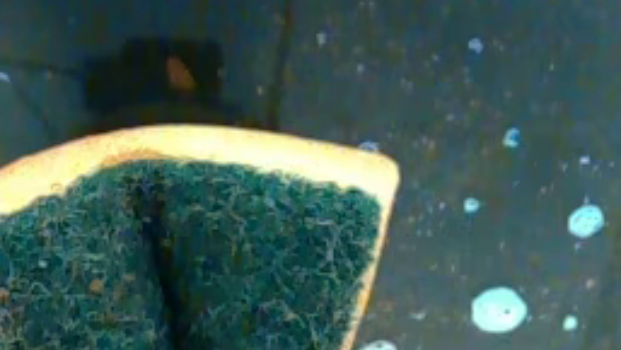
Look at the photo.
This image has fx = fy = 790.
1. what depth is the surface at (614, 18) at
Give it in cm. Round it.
It's roughly 18 cm from the lens.
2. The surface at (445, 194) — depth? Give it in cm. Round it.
18 cm, roughly.
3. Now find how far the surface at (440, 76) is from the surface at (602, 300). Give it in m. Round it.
That's roughly 0.06 m.
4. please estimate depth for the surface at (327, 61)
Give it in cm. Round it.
Close to 17 cm.
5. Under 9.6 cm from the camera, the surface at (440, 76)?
No.
